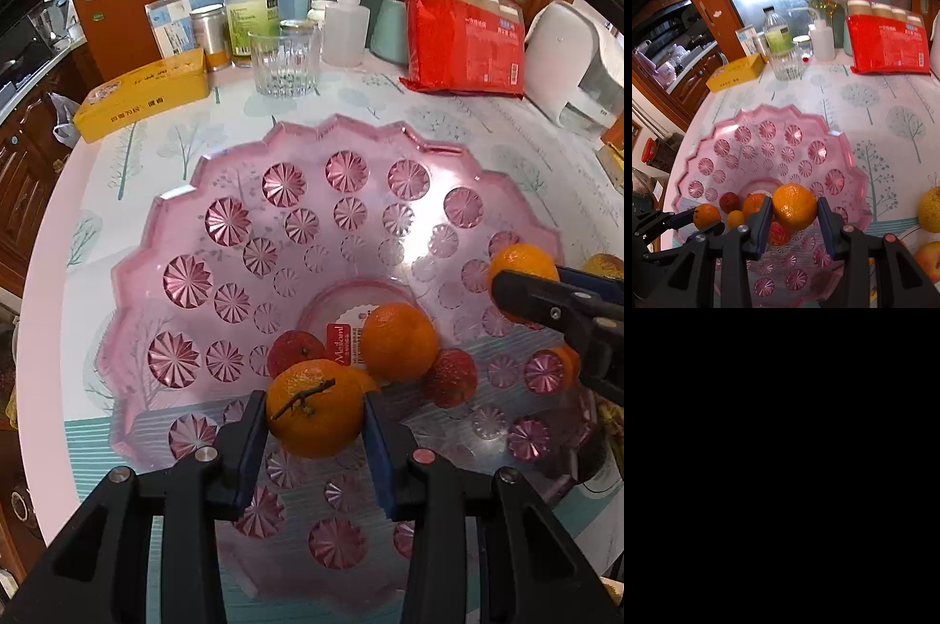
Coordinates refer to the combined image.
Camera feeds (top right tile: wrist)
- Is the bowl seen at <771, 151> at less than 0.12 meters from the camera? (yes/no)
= No
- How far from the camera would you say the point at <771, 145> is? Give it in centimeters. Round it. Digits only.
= 22
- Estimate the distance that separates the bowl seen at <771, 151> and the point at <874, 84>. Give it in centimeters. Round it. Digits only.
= 28
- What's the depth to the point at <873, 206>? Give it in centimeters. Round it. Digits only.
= 17
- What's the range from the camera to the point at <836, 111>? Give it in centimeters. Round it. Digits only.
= 25
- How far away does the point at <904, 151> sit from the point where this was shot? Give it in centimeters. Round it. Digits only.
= 18
